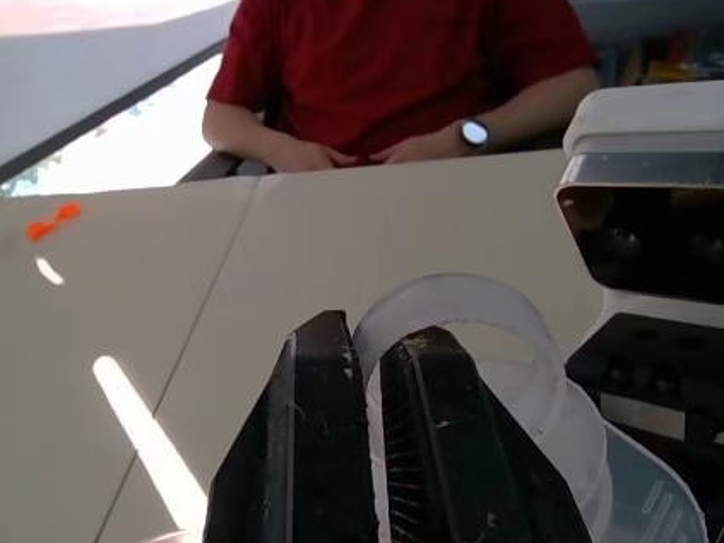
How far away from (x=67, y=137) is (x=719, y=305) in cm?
124.9

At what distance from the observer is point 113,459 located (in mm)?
406

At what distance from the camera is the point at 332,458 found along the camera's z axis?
2.59 inches

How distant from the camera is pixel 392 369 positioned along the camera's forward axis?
0.09 m

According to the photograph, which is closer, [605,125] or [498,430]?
[498,430]

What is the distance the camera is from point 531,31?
104.7cm

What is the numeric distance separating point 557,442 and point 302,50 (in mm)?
1068

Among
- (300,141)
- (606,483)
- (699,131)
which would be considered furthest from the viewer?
(300,141)

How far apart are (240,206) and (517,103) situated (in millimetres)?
518

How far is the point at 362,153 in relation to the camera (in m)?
1.06

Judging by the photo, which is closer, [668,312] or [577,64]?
[668,312]

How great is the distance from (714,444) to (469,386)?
95 mm

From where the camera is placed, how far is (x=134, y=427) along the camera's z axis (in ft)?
1.40

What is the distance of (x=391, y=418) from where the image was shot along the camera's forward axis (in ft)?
0.27

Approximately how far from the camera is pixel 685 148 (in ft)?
0.46

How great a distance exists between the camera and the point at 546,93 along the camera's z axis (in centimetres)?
102.8

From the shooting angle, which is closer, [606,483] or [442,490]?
[442,490]

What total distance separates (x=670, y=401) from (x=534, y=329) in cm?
7.1

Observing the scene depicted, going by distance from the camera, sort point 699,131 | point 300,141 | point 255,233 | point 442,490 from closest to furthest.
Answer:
point 442,490, point 699,131, point 255,233, point 300,141

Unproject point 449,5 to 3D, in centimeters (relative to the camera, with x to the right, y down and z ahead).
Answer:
(13.0, -40.2, 104.1)

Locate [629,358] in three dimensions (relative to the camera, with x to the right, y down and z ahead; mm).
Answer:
(61, 20, 162)

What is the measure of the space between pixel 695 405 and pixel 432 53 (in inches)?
37.84

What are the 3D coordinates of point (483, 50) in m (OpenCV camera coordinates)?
(0.184, -0.340, 1.062)
